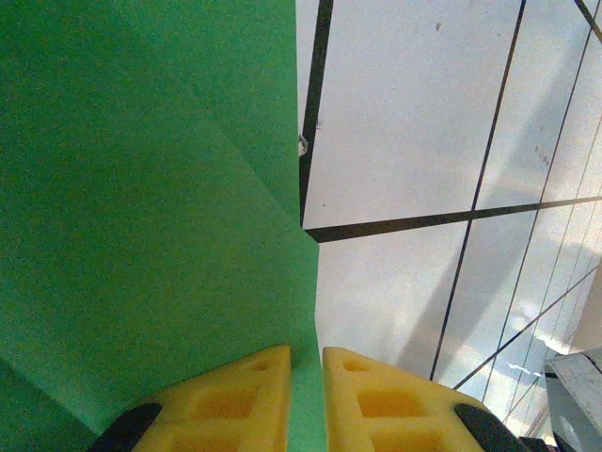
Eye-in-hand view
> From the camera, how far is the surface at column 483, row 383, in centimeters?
24.3 centimeters.
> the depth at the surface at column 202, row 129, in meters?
0.062 meters.
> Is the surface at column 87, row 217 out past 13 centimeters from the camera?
No.
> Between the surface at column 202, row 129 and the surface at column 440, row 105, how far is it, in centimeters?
8.2 centimeters.
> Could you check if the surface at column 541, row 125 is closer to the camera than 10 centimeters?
No.
